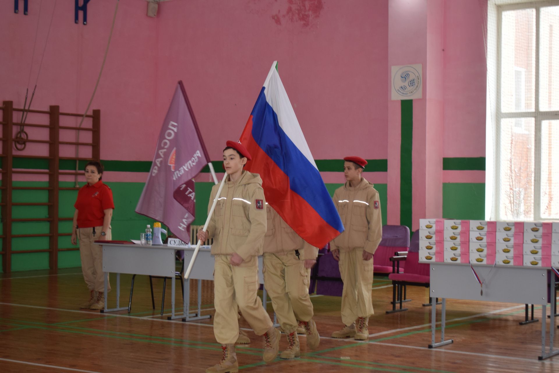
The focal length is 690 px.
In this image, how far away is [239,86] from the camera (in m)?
12.4

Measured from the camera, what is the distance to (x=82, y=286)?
30.6 feet

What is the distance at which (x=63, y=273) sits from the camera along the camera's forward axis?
1091cm

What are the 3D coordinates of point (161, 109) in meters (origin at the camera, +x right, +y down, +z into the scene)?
(-2.25, -1.47, 13.12)

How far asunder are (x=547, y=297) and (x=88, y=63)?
30.5 feet

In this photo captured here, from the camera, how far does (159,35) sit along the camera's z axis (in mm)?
13250

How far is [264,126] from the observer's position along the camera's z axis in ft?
18.0

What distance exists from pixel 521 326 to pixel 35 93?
8.44m

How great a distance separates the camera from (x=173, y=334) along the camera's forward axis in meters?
6.02

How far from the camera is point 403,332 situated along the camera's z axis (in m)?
6.28

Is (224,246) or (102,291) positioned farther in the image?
(102,291)

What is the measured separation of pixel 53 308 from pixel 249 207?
147 inches

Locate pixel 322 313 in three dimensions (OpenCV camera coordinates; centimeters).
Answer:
(45, 135, 730)

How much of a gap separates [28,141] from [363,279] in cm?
738

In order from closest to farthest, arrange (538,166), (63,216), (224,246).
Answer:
(224,246) < (538,166) < (63,216)

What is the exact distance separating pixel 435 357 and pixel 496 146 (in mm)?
5798

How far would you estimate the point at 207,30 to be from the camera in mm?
12773

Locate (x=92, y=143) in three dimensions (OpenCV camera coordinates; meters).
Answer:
(-3.29, -0.75, 12.02)

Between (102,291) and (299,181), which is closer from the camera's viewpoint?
(299,181)

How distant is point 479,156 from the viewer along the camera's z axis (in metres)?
10.2

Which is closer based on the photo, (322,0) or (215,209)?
(215,209)

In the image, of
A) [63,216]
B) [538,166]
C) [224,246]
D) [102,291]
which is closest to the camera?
[224,246]

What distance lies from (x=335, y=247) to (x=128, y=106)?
7665 mm
